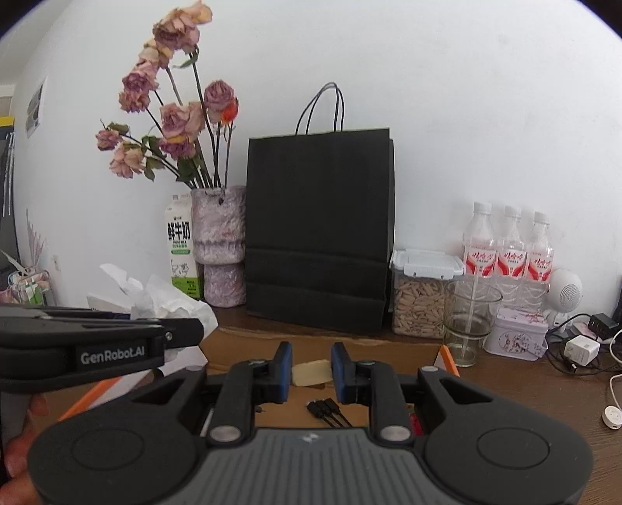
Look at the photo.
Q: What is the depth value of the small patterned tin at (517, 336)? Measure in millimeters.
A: That's 357 millimeters.
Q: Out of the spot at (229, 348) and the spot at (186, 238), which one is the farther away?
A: the spot at (186, 238)
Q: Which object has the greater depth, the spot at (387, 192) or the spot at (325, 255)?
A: That would be the spot at (325, 255).
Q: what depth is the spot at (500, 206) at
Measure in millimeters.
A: 424 millimeters.
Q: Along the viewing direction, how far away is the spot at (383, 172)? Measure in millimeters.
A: The spot at (383, 172) sits about 385 millimeters away.
